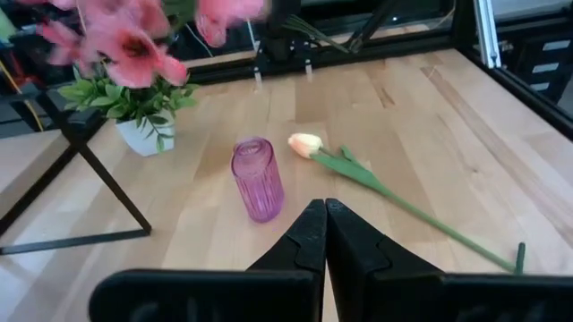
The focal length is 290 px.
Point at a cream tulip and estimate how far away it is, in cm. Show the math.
Pixel: (305, 142)
Opposite edges: (296, 152), (312, 134)
Size in pixels = √((312 - 296)² + (152 - 134)²) = 24 px
Actual size ≈ 3.3 cm
Distance from the camera = focal length × actual size / size in pixels = 290 × 3.3 / 24 = 39.9 cm
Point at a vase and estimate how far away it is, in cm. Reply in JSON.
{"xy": [258, 179], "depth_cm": 28.6}
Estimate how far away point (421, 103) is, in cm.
45.5
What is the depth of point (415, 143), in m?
0.383
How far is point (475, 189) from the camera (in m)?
0.311
